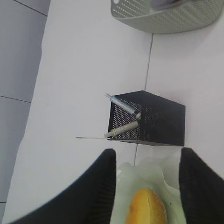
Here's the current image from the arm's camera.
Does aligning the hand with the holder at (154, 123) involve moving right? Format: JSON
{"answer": true}
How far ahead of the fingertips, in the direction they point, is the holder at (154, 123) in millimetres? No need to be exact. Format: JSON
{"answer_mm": 198}
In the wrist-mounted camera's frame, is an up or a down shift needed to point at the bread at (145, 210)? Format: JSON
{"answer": "down"}
